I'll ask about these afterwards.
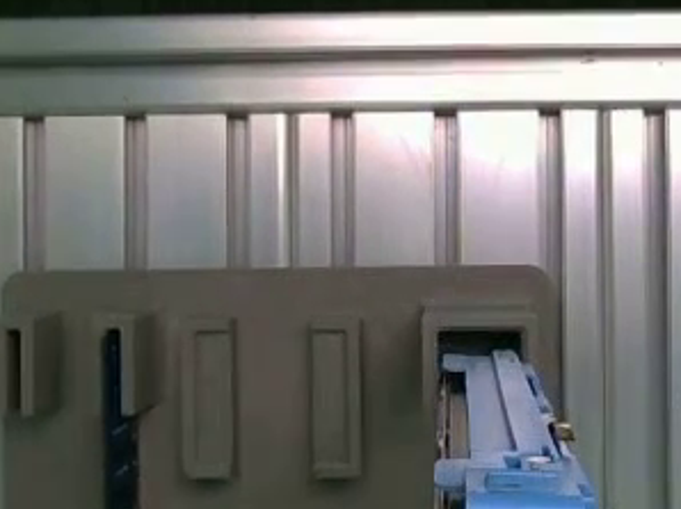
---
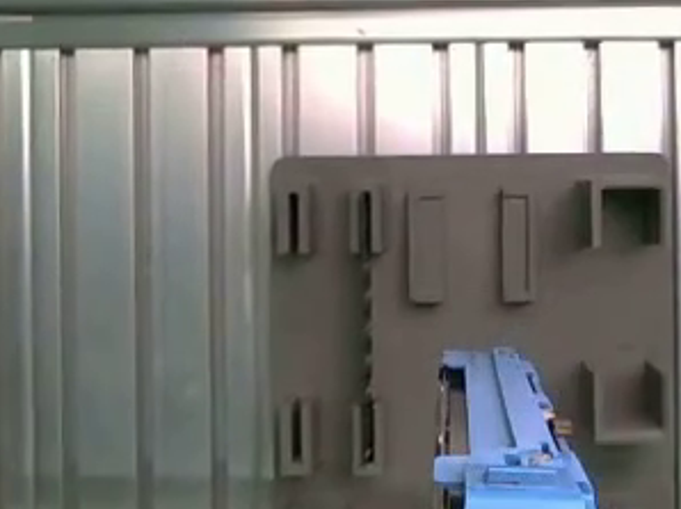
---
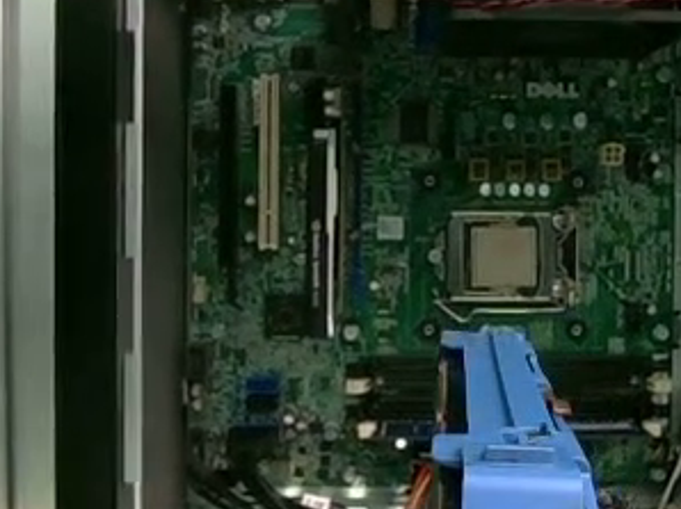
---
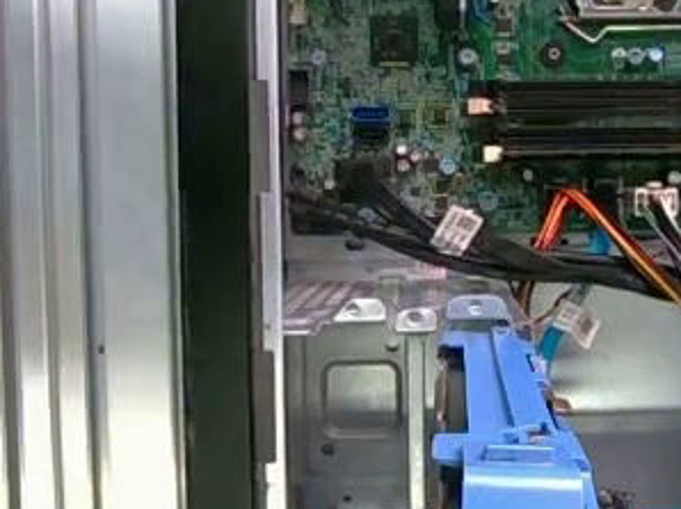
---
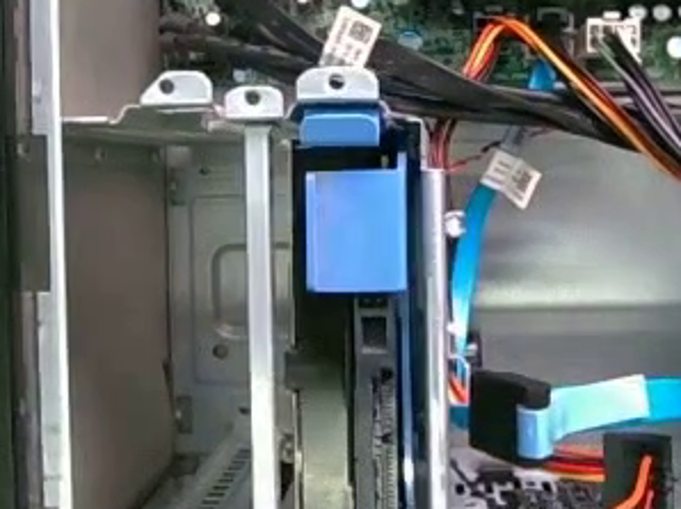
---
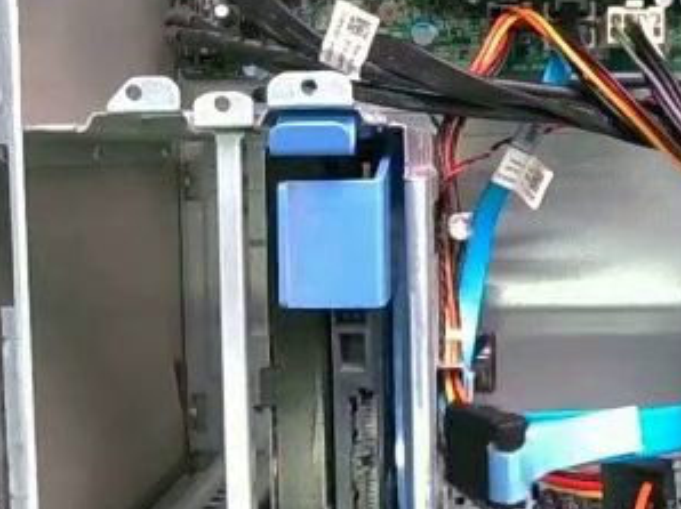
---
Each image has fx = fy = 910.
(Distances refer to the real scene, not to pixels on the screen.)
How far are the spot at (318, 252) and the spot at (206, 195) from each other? Approximately 17.2 cm.
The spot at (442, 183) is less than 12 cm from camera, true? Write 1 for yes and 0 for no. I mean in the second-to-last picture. 0
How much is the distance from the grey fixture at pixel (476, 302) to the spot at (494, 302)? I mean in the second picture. approx 0.9 cm
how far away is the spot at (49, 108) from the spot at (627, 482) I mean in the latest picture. 16.7 cm
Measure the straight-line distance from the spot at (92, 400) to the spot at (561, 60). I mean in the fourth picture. I get 26.8 cm.
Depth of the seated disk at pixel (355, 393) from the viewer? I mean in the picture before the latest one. Around 20.4 cm.
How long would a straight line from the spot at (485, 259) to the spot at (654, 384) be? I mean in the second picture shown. They're about 10.4 cm apart.
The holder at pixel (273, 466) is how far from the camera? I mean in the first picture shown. It's 34.4 cm away.
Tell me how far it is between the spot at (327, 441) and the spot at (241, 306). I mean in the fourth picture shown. It comes to 18.9 cm.
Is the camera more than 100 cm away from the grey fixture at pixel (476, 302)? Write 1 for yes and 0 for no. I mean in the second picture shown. 0
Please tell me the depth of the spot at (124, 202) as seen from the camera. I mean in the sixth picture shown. Approximately 29.8 cm.
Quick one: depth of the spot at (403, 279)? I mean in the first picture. 33.5 cm from the camera.
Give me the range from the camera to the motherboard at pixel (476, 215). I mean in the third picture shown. Depth: 44.5 cm.
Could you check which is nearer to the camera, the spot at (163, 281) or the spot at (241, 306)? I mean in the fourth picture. Pretty sure it's the spot at (241, 306).
